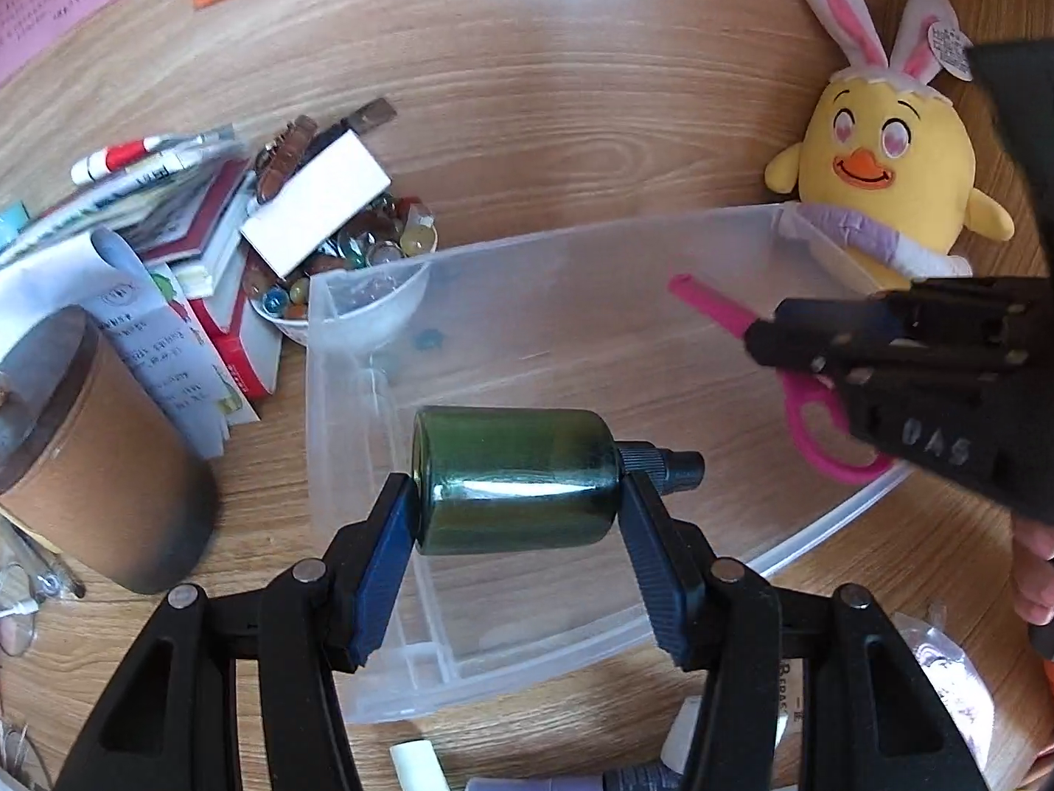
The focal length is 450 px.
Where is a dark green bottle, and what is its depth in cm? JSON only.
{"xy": [505, 479], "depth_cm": 10.8}
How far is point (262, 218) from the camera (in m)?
0.179
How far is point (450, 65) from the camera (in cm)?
21.7
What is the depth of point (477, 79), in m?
0.229
